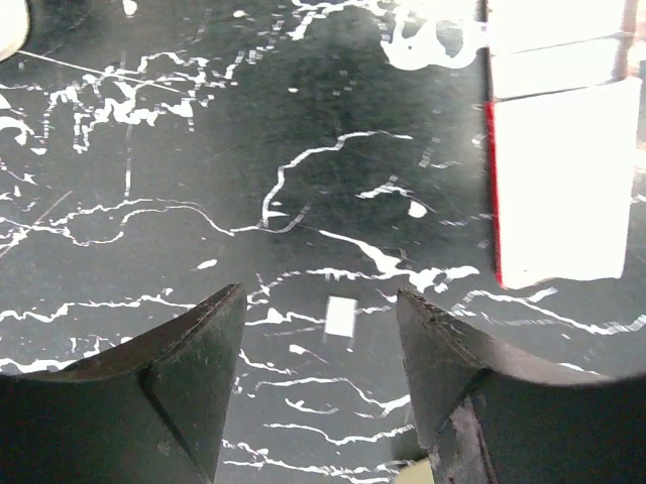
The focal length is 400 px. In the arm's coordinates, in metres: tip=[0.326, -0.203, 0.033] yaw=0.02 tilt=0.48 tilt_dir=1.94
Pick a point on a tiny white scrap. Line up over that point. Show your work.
Tiny white scrap: pixel (341, 308)
Where the gripper would land: (329, 269)
Offset right in the picture ≈ 0.006 m
Offset up in the picture ≈ -0.019 m
Picture right, in the arm's axes = (cos(yaw), sin(yaw)) = (cos(0.02), sin(0.02)) = (1.000, 0.020)
Picture up, in the arm's axes = (-sin(yaw), cos(yaw)) = (-0.020, 1.000)
Move = offset right × picture right + offset up × picture up = 0.006 × (1.000, 0.020) + (-0.019) × (-0.020, 1.000) = (0.006, -0.019) m
Target = tip + move = (0.326, -0.203) + (0.006, -0.019) = (0.332, -0.222) m
Distance to move = √(0.006² + (-0.019)²) = 0.01992 m
Lined up already (within 0.02 m)? 0.01992 < 0.02, so yes
